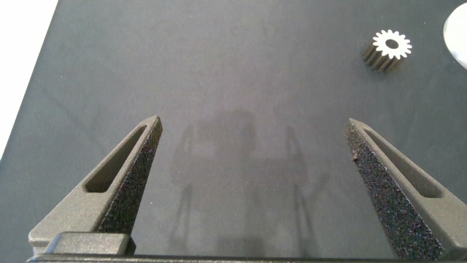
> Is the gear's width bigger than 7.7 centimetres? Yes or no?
no
